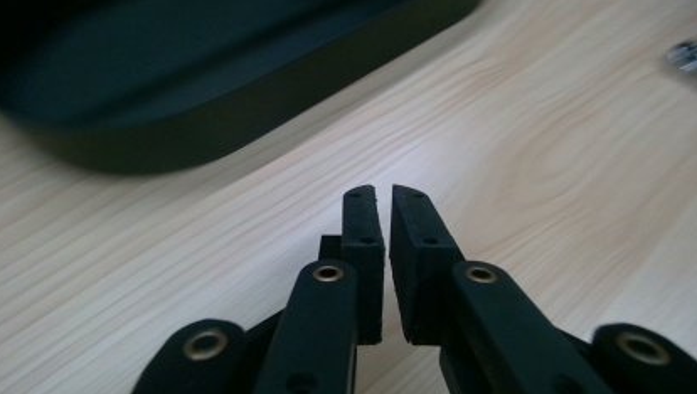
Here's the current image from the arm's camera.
Input: What's the distance from my viewpoint to point column 170, row 83? Give it in meters. Roughly is fine. Number only.
Output: 0.18
Input: Checking: how far is point column 477, row 37 from point column 44, row 224? Give it in meters. Roughly is fine. Number only.
Output: 0.22
Input: Say whether point column 477, row 37 is located less than 0.4 m from the camera that shot this. Write 1 for yes and 0 for no.
Output: 1
Input: Quick one: depth of point column 371, row 118? Give it in meters. Roughly is fine. Number only.
Output: 0.17
